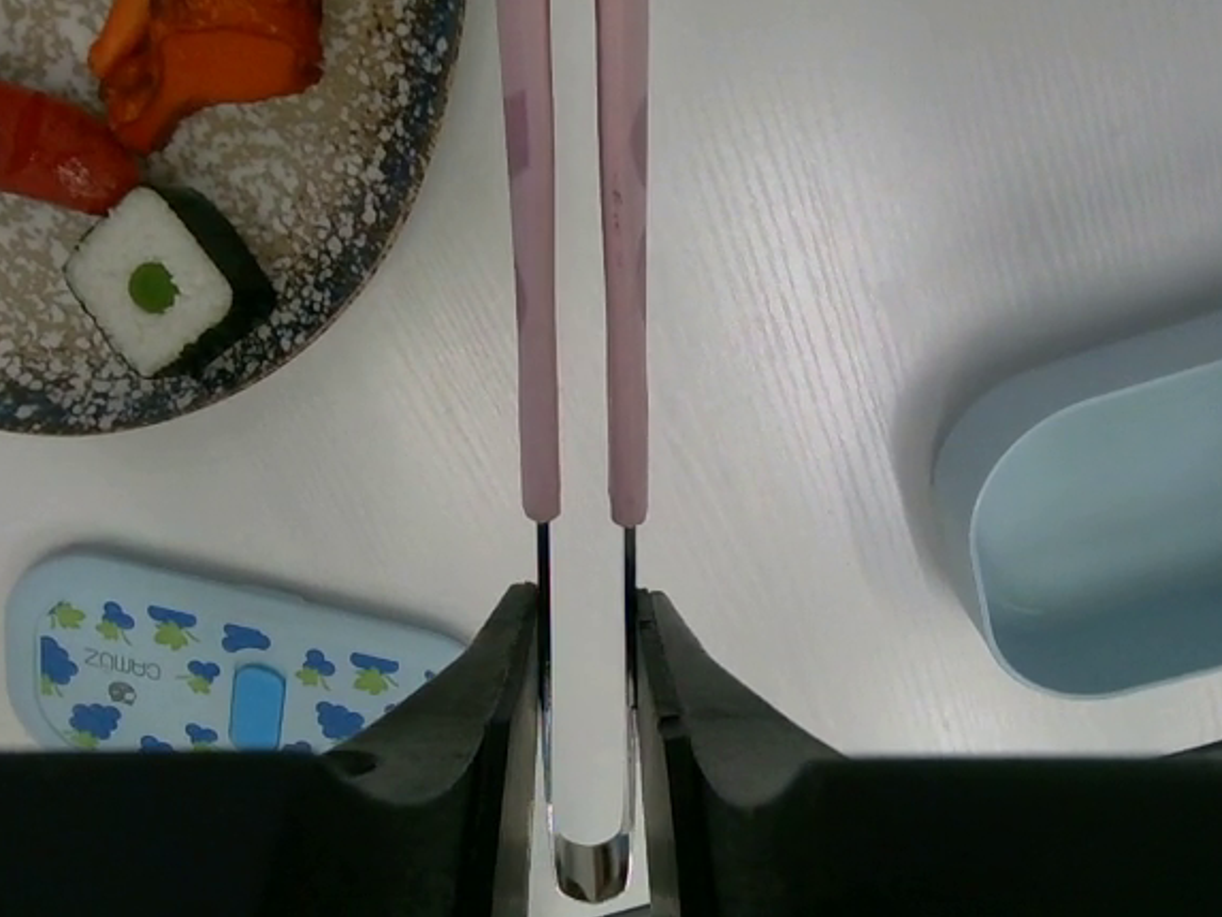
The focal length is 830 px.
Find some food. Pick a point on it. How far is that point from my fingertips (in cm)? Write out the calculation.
Where the fingertips would meet: pixel (596, 606), depth ≈ 14.9 cm
Food: pixel (169, 282), depth ≈ 22.4 cm
Forward = object depth − fingertip depth = 22.4 − 14.9 = 7.5 cm
Right of the fingertips ≈ -11.7 cm
Down from the fingertips ≈ -7.8 cm
Total distance = √(forward² + right² + down²) = √(7.5² + (-11.7)² + (-7.8)²) = 15.9 cm
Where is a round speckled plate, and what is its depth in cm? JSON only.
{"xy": [316, 171], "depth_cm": 23.4}
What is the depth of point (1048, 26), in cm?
22.2
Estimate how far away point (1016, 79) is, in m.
0.227
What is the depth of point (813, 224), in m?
0.244
